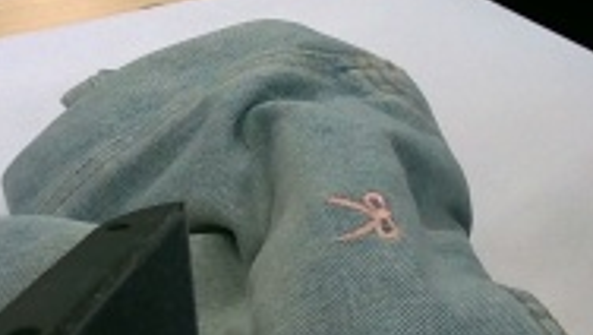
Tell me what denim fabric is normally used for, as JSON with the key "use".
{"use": "making clothes"}
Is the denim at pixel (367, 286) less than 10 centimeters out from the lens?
Nope
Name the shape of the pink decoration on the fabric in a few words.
A ribbon bow
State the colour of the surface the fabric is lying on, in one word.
White
